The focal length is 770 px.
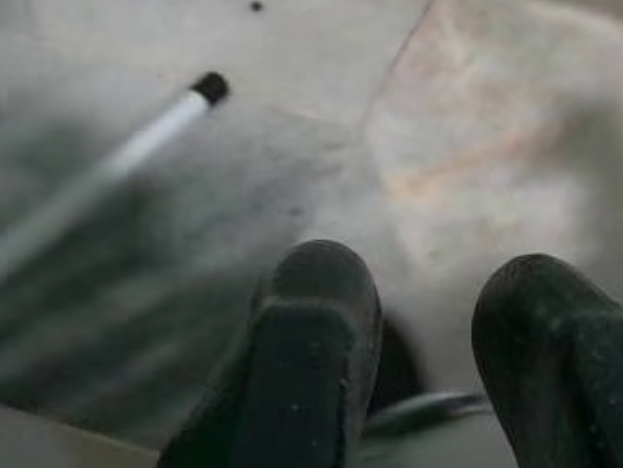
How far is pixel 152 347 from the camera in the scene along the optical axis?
0.631m

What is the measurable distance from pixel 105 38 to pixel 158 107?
3.05 inches

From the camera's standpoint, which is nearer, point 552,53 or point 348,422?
point 348,422

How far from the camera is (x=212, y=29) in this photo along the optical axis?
643 mm

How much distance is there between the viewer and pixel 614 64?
608mm

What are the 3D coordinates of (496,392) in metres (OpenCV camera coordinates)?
(0.024, 0.020, 0.094)

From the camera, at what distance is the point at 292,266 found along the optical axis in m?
0.091

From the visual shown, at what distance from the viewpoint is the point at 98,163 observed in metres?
0.628

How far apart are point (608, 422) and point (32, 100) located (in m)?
0.671

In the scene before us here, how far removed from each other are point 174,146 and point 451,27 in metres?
0.253

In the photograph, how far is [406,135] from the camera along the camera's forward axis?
0.628 m

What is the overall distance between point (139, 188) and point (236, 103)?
0.352 feet

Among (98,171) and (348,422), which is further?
(98,171)

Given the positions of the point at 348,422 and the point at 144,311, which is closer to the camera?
the point at 348,422

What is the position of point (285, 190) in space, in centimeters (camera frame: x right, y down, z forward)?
(-1.9, -3.7, 63.5)

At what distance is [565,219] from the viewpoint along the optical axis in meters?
0.613

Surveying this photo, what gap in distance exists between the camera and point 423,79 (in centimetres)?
62.6

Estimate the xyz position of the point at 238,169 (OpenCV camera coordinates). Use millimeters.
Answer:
(-59, -54, 638)

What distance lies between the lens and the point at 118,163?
0.603 m

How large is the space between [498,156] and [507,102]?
0.046 meters

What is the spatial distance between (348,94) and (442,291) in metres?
0.182
